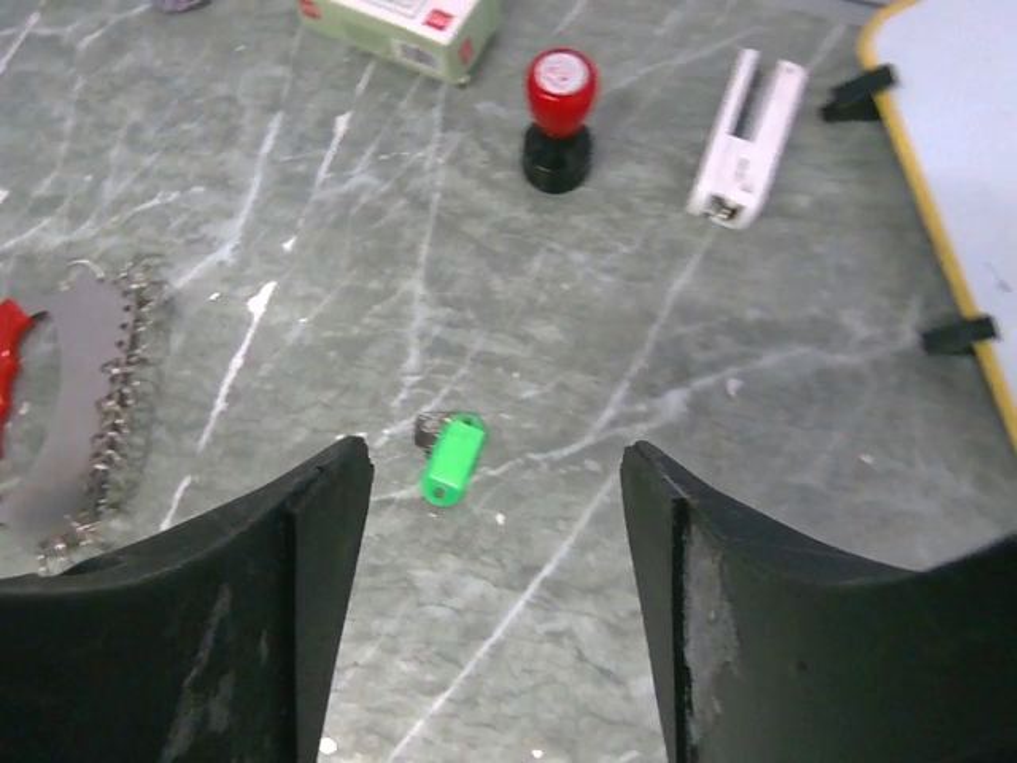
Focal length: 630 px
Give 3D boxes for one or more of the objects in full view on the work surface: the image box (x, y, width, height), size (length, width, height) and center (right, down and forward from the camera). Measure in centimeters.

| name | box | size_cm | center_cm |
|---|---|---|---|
| white staple remover | [686, 49, 121, 180] | [9.9, 4.0, 2.8] | [13.3, -13.3, 34.8] |

